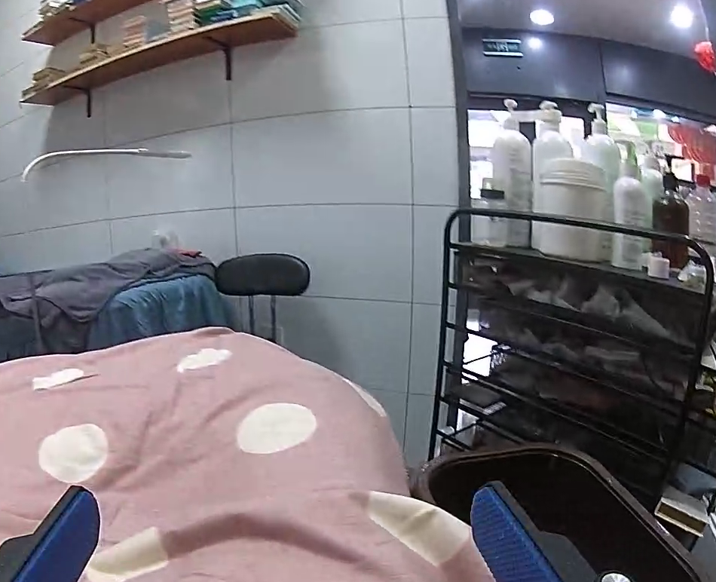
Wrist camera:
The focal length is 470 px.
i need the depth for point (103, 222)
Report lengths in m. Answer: approx. 1.675 m
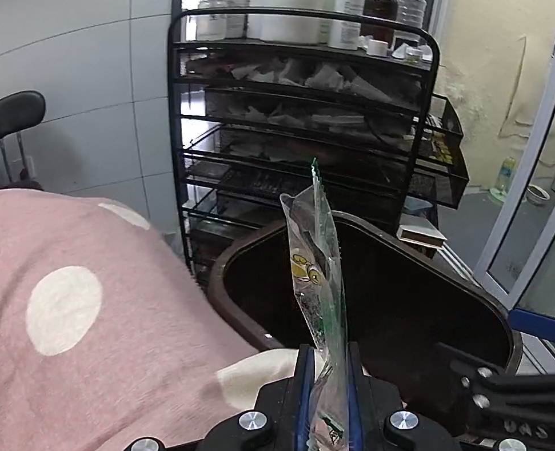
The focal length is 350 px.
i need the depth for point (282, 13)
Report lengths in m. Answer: approx. 0.488 m
